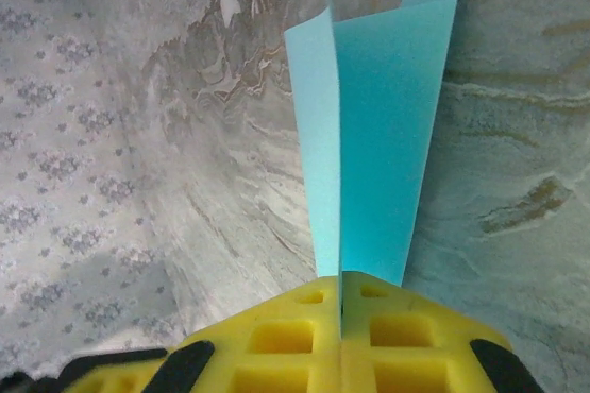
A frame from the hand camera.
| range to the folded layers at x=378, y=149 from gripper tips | 40 mm |
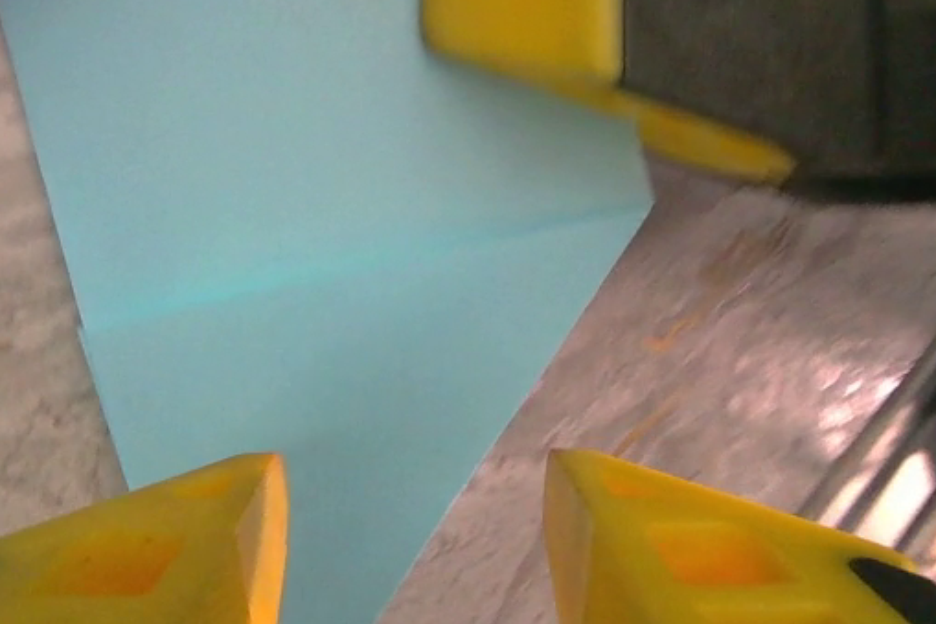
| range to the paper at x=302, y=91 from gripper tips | 73 mm |
